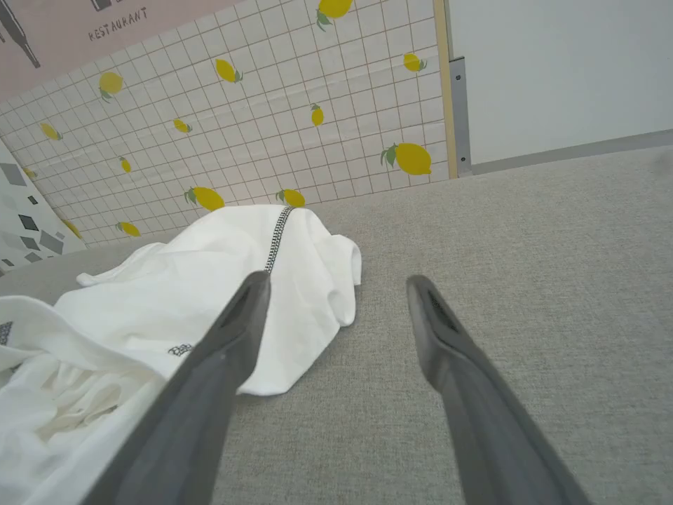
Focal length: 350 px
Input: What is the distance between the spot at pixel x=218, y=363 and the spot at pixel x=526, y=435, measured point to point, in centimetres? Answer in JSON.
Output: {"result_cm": 6.2}
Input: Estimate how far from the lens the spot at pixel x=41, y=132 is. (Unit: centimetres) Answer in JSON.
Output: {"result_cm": 94.7}
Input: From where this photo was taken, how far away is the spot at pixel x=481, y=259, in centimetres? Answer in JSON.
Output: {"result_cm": 24.5}
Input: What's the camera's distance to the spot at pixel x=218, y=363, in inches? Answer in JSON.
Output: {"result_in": 2.9}
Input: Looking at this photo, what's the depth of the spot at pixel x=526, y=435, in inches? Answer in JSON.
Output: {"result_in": 2.5}
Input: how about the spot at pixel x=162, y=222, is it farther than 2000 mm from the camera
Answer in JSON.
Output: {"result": false}
